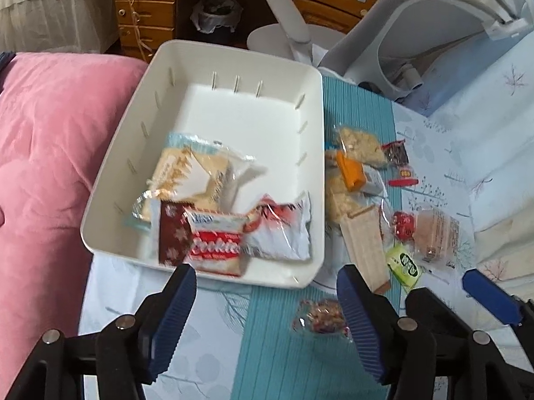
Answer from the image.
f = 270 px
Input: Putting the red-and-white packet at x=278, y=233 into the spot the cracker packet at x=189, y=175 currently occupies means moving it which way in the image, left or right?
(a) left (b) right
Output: (a)
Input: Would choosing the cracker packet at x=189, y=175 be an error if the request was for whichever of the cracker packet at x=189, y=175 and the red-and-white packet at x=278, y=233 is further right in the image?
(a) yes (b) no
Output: (a)
